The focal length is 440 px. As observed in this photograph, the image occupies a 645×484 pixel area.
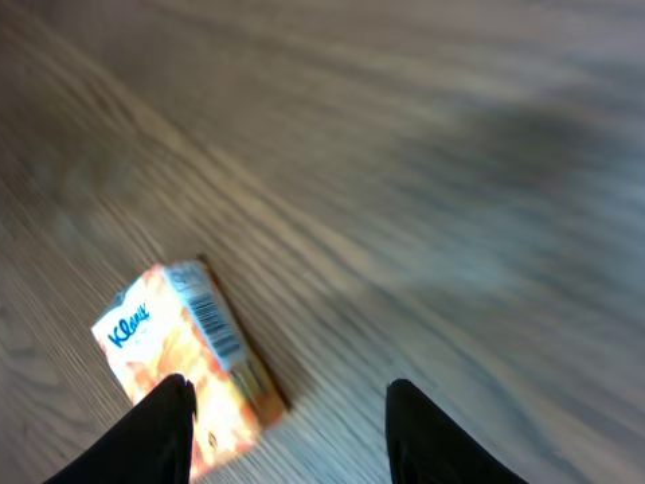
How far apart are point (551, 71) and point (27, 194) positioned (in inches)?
10.35

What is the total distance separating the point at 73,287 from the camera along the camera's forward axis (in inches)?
8.93

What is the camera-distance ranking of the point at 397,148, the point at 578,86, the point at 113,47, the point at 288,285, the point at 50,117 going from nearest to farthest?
the point at 578,86
the point at 397,148
the point at 288,285
the point at 113,47
the point at 50,117

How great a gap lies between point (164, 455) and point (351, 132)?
0.381ft

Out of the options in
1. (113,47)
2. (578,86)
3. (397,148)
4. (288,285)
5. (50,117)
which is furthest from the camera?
(50,117)

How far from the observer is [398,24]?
145mm

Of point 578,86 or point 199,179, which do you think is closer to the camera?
point 578,86

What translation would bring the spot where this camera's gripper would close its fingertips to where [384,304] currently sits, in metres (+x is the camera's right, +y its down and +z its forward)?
(0.027, -0.013, 0.057)

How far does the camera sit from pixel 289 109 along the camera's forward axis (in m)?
0.16

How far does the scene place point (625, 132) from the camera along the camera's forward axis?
12.1cm

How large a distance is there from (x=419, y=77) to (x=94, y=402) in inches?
8.69

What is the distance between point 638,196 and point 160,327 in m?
0.16

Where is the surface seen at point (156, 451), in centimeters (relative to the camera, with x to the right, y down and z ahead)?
(-2.8, 3.5, 7.1)

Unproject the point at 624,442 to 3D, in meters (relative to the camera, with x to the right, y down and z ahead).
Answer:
(0.083, 0.055, 0.124)

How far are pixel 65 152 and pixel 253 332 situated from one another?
0.15 meters

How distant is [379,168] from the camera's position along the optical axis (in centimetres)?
15.0

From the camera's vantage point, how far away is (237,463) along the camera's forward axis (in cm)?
18.3

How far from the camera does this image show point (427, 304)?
14.5 cm

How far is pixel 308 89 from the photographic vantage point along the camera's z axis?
6.32 inches

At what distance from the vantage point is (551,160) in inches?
5.05

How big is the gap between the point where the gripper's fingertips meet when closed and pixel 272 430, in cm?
9.1

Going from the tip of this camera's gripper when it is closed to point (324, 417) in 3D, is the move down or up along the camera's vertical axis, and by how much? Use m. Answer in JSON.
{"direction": "down", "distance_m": 0.032}

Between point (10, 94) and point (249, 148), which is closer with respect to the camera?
point (249, 148)

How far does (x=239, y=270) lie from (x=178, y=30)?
10.9cm

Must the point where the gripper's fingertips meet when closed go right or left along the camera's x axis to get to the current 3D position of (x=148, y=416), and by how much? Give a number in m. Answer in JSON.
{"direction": "left", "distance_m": 0.024}

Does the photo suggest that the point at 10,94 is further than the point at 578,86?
Yes

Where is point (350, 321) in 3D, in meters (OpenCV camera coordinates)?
(0.010, 0.029, 0.158)
